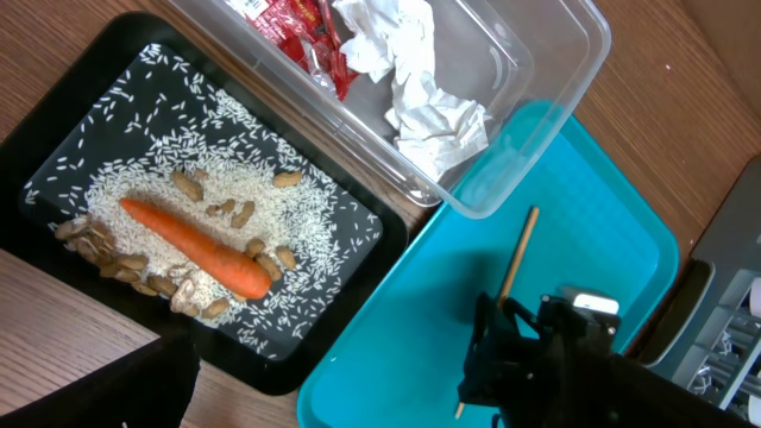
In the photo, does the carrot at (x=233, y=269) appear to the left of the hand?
Yes.
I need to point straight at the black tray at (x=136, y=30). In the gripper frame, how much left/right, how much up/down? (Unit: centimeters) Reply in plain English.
In gripper coordinates, pointing the fingers straight at the black tray at (x=136, y=30) calls for a shift of 18.1 cm left and 7.1 cm up.
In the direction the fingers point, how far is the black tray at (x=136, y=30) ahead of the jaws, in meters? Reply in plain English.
Moving straight along its axis, the tool tip reaches the level of the black tray at (x=136, y=30) after 0.242 m.
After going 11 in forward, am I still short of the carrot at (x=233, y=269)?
No.
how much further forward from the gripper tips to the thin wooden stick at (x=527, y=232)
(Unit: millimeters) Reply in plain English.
To be level with the thin wooden stick at (x=527, y=232), the gripper must still advance 291 mm.
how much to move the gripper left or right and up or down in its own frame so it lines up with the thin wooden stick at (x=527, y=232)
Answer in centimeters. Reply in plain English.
The alignment correction needed for the thin wooden stick at (x=527, y=232) in the end effector's frame is 15.5 cm right and 12.5 cm down.
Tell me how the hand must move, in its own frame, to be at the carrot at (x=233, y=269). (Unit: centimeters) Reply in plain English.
In the end effector's frame, the offset from the fingertips to the carrot at (x=233, y=269) is 11.8 cm left, 10.2 cm down and 18.5 cm forward.
